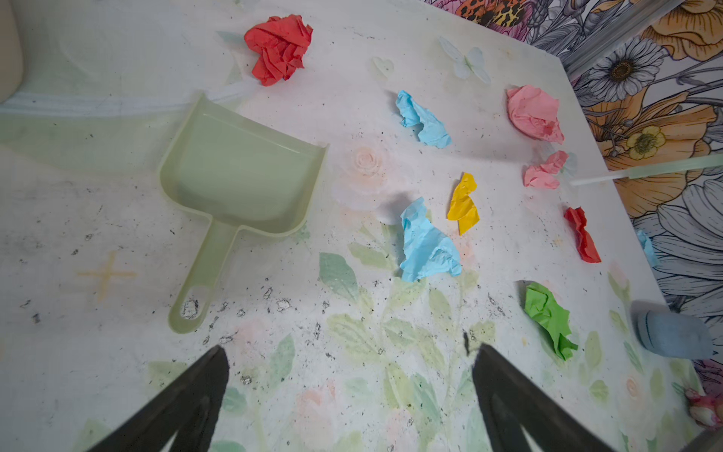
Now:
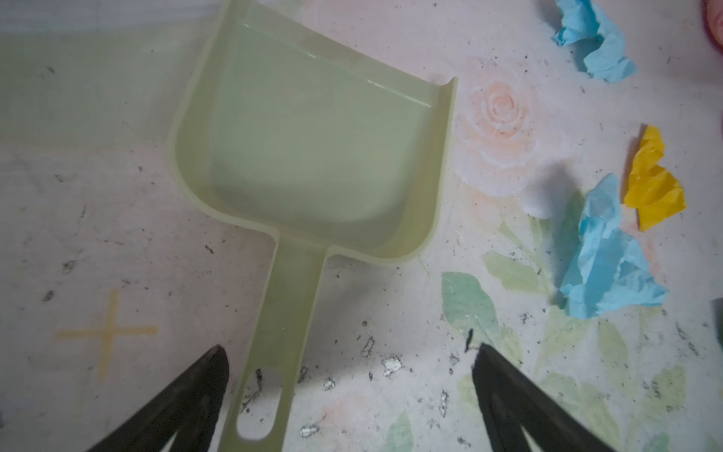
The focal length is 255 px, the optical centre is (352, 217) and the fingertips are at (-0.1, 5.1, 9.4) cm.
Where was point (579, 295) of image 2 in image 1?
[411, 269]
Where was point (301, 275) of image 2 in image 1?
[222, 238]
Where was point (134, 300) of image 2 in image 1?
[124, 257]
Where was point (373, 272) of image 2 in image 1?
[273, 249]
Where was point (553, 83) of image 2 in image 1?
[400, 147]
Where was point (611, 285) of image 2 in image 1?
[426, 261]
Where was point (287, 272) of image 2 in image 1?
[214, 237]
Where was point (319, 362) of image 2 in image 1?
[235, 300]
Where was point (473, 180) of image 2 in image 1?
[343, 201]
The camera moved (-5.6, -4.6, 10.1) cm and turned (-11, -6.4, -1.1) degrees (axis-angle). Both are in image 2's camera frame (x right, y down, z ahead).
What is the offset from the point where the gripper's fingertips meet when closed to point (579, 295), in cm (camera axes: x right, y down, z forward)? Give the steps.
Same point in image 1: (411, 269)
Lens distortion: small
With the camera's turn undone = (411, 269) rotated by (11, 6.4, 1.1) degrees = (440, 222)
Disparity in x = 440 - 579 = -139 px
Pixels from centre = 440 - 352 = 88 px
Depth = (focal length × move right - pixels from centre × move ahead) / disparity = (255 × (-5.6) - 88 × 10.1) / (-139) = (-1428 - 888.8) / (-139) = -2316.8 / (-139) = 16.7 cm
Right of the camera ≈ 15.0 cm
Down from the camera ≈ 4.8 cm
From the fingertips = (right, down, depth) - fingertips = (15.0, 4.8, 16.7) - (-0.1, 5.1, 9.4) = (15.1, -0.3, 7.3) cm
Would closing now pinch that exact spot? no
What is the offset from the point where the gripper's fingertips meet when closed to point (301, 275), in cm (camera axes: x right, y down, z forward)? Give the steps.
Same point in image 1: (222, 238)
Lens distortion: small
With the camera's turn undone = (222, 238) rotated by (11, 6.4, 1.1) degrees = (256, 187)
Disparity in y = 187 - 275 = -88 px
Pixels from centre = 187 - 217 = -30 px
Depth = (focal length × move down - pixels from centre × move ahead) / disparity = (255 × (-4.6) - (-30) × 10.1) / (-88) = (-1173 - (-303)) / (-88) = -870 / (-88) = 9.9 cm
Right of the camera = (x - centre x) × depth / focal length = (301 - 352) × 9.9 / 255 = -2.0 cm
Down from the camera = (y - centre y) × depth / focal length = (275 - 217) × 9.9 / 255 = 2.3 cm
From the fingertips = (right, down, depth) - fingertips = (-2.0, 2.3, 9.9) - (-0.1, 5.1, 9.4) = (-1.9, -2.8, 0.5) cm
Would closing now pinch that exact spot? no
